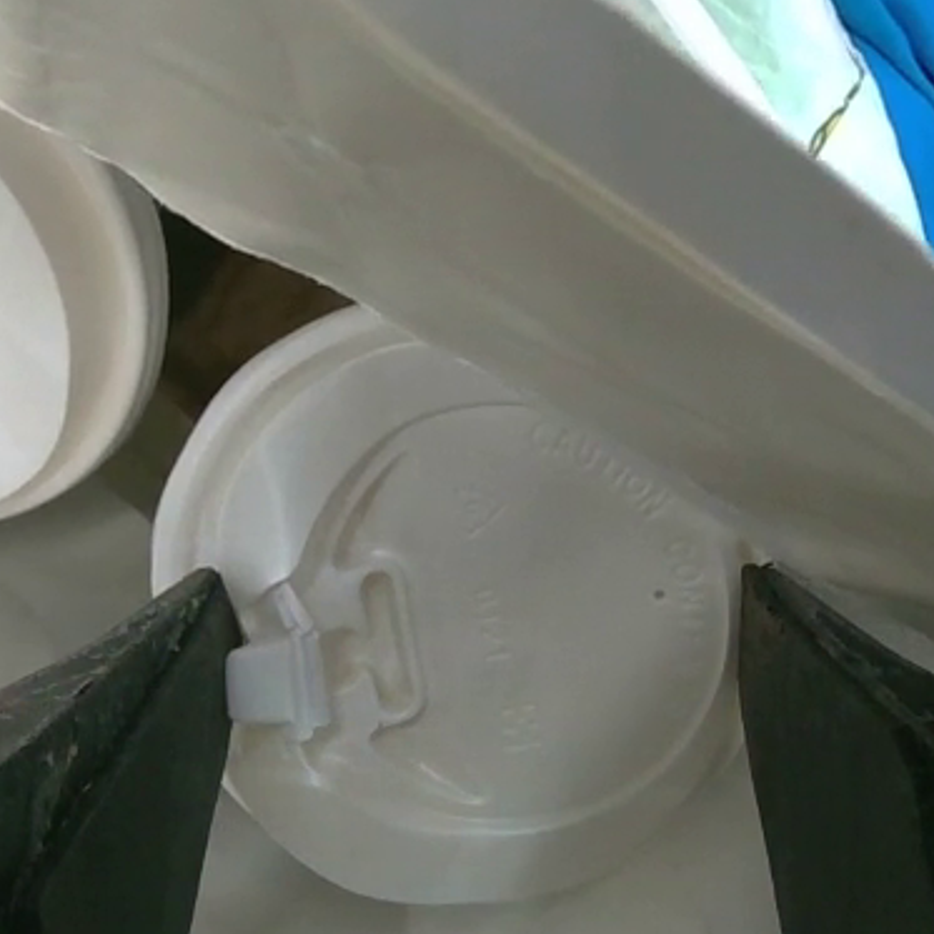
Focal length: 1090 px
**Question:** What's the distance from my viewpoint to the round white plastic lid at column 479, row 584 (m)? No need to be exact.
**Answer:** 0.14

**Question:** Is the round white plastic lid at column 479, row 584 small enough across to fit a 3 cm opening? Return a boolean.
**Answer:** False

